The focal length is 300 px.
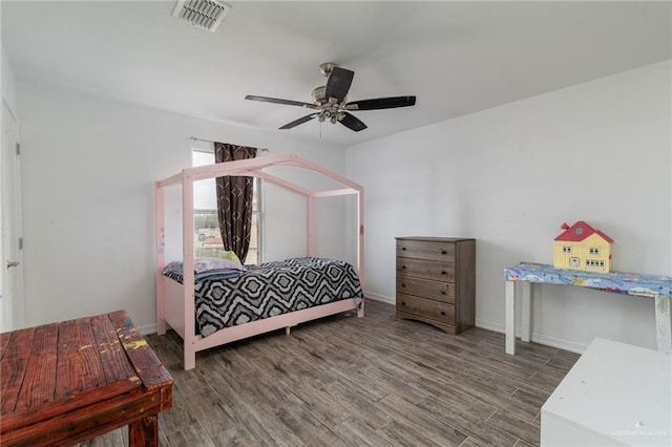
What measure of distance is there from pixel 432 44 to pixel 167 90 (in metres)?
2.39

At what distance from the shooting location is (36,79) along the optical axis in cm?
268

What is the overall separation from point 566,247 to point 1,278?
14.2 ft

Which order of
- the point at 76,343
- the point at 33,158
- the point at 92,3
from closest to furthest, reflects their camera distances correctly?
the point at 76,343 → the point at 92,3 → the point at 33,158

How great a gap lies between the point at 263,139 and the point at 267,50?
82.1 inches

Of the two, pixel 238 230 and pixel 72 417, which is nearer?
pixel 72 417

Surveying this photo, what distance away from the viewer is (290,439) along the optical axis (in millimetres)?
1789

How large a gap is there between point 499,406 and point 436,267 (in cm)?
157

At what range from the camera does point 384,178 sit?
15.2ft

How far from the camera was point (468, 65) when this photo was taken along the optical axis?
2.45 m

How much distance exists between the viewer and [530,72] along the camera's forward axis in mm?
2592

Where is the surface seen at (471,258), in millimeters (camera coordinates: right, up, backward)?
(1584, -410, -3537)

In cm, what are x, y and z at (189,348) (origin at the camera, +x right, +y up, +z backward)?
(-127, -109, -263)

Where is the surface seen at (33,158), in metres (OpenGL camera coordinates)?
(-2.76, 0.59, -2.76)

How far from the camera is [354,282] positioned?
12.8ft

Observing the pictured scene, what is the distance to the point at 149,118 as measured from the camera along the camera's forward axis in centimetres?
336

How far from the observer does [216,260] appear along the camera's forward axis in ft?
10.6

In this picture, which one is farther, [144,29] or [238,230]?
[238,230]

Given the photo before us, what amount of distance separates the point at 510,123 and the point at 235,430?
3718 millimetres

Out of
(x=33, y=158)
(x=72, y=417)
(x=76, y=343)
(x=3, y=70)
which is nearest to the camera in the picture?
(x=72, y=417)

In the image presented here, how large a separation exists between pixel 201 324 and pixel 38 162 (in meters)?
2.12

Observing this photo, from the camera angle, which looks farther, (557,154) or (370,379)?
(557,154)

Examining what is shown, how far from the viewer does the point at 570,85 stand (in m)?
2.85
